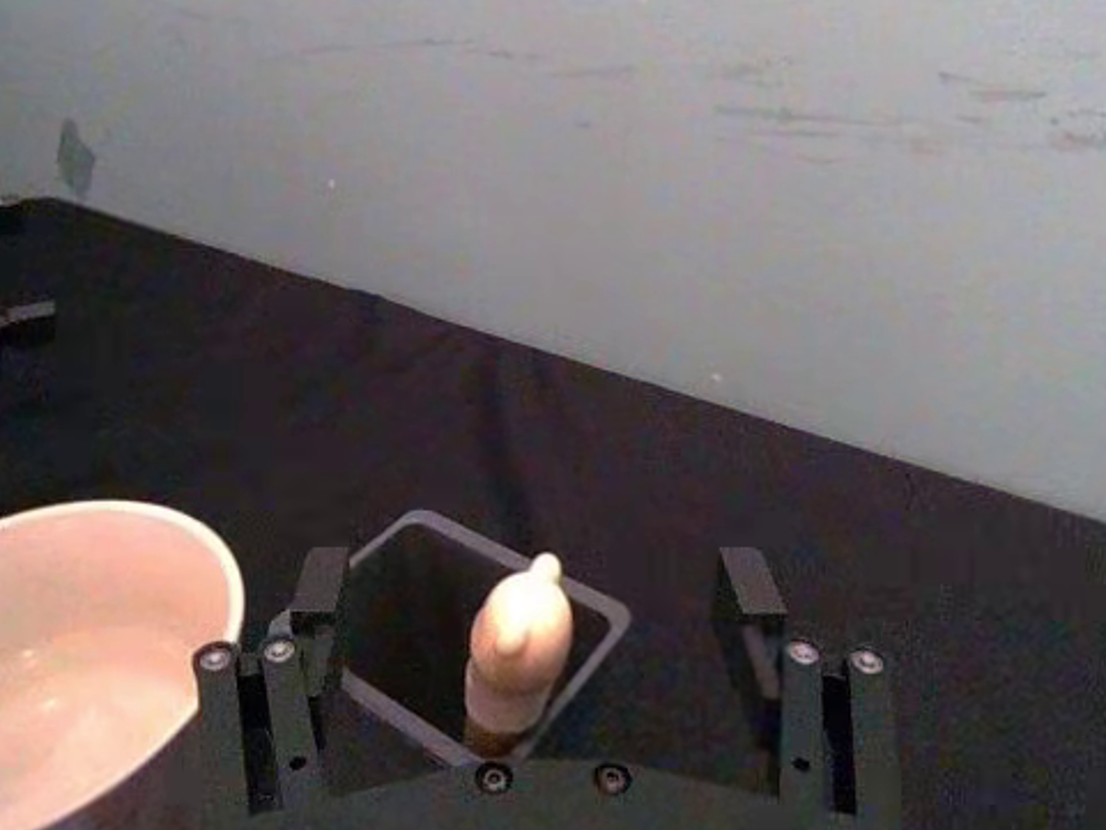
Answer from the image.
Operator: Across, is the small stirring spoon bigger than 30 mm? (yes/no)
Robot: no
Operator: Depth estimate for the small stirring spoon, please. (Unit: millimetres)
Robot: 148 mm
